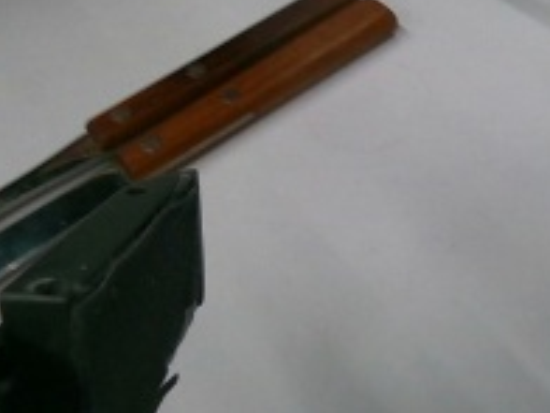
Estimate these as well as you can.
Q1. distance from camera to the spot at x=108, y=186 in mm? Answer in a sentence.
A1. In this image, the depth of the spot at x=108, y=186 is roughly 180 mm.

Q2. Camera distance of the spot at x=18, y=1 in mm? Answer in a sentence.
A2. The spot at x=18, y=1 lies at roughly 263 mm from the camera.

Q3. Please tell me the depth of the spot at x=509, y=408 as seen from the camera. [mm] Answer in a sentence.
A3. The depth of the spot at x=509, y=408 is 124 mm.

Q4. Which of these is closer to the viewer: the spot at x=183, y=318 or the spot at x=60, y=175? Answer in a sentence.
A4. Of the spot at x=183, y=318 and the spot at x=60, y=175, the shallower in depth is the spot at x=183, y=318.

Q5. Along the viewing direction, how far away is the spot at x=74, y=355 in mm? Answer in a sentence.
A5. By my estimate, the spot at x=74, y=355 is 67 mm from the camera.

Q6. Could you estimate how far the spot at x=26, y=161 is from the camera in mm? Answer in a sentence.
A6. The camera sees the spot at x=26, y=161 at a depth of 203 mm.

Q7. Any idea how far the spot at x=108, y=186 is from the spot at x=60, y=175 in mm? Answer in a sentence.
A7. The vector from the spot at x=108, y=186 to the spot at x=60, y=175 has a length of 17 mm.

